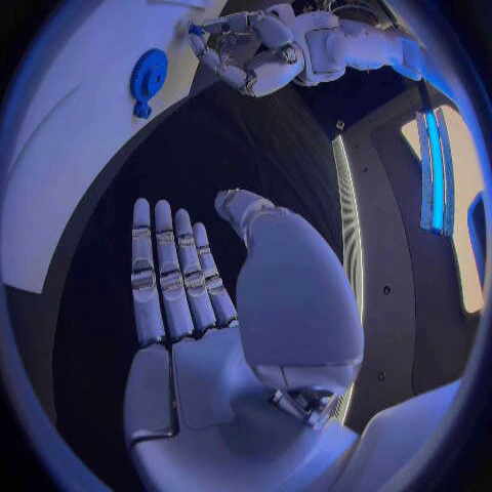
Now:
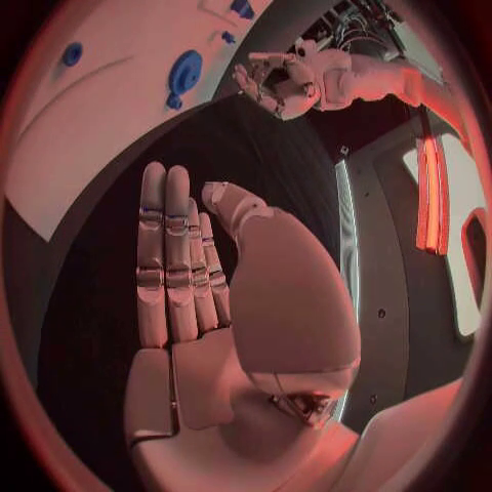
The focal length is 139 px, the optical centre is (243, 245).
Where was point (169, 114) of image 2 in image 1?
[139, 124]
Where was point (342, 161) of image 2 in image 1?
[339, 137]
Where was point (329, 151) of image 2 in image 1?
[324, 127]
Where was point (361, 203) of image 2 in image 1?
[361, 179]
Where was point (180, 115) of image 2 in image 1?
[153, 121]
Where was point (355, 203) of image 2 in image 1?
[354, 180]
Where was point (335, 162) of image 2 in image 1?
[331, 138]
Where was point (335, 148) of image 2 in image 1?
[330, 123]
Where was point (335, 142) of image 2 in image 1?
[330, 118]
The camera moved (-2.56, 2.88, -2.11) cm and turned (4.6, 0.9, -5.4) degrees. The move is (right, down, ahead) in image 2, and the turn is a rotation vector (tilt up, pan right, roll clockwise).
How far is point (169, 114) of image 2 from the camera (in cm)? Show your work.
In image 1: (139, 124)
Lens distortion: too large to triangulate
Depth by eye ≈ 18.6 cm
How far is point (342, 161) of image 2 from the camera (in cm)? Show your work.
In image 1: (339, 137)
Lens distortion: too large to triangulate
Depth by eye ≈ 227.8 cm
